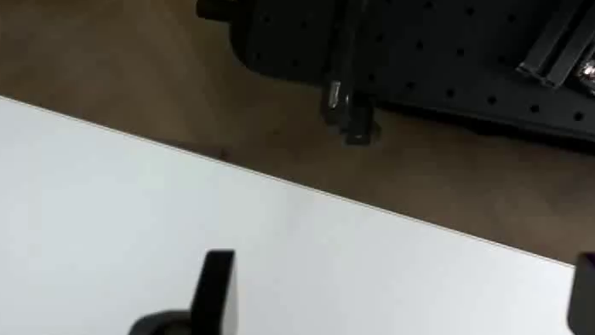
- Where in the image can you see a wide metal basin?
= Not visible
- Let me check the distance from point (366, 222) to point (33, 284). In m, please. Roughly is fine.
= 0.33
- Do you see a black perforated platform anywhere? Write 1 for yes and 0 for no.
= 1
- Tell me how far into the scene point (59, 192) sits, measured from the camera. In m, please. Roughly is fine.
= 0.59
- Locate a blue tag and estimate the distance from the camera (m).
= Not in this picture
